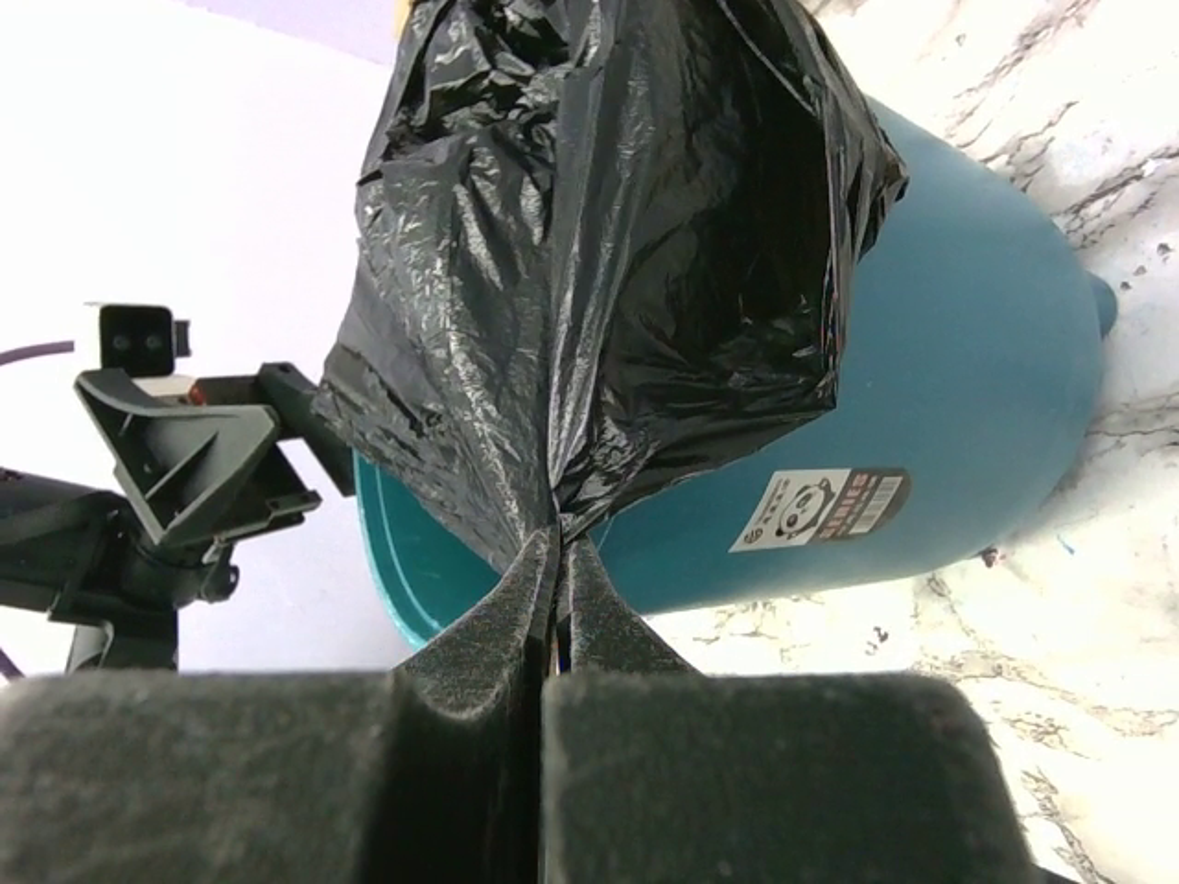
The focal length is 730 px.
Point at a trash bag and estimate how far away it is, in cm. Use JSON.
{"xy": [623, 201], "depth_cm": 13.3}
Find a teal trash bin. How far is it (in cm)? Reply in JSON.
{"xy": [971, 360], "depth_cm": 24.2}
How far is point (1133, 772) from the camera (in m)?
0.299
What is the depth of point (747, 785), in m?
0.030
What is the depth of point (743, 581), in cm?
23.5
